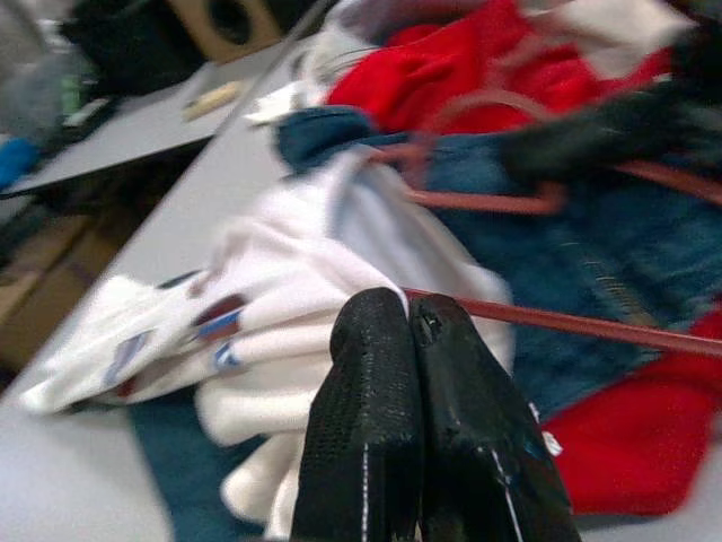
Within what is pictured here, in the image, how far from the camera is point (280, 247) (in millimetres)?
187

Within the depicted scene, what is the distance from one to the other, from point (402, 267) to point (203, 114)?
0.777 meters

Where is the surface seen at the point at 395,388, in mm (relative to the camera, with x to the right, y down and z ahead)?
(4, 16, 65)

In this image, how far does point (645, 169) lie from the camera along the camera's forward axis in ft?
0.625

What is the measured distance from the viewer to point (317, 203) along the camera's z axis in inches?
8.06

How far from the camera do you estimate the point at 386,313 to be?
83 millimetres

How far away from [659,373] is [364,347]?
6.96 inches

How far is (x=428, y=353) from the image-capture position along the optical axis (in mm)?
73

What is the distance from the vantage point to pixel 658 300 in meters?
0.190

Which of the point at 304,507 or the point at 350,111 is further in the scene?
the point at 350,111

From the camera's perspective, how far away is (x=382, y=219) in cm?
22.0

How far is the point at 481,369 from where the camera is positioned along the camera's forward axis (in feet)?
0.224

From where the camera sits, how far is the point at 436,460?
0.061m

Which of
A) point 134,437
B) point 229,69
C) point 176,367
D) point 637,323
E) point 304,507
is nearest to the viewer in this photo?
point 304,507

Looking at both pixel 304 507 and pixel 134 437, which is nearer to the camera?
pixel 304 507

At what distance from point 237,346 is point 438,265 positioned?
0.100 m

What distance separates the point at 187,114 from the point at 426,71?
2.264 feet

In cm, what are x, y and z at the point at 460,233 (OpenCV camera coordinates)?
(4.8, -2.1, 23.9)

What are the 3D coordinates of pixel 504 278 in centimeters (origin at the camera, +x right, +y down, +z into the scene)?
(6.9, 0.2, 23.2)

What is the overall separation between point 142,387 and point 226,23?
90.7 cm

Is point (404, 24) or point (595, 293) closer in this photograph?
point (595, 293)

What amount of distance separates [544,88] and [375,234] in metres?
0.211

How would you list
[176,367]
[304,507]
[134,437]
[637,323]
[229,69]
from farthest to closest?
[229,69]
[134,437]
[176,367]
[637,323]
[304,507]
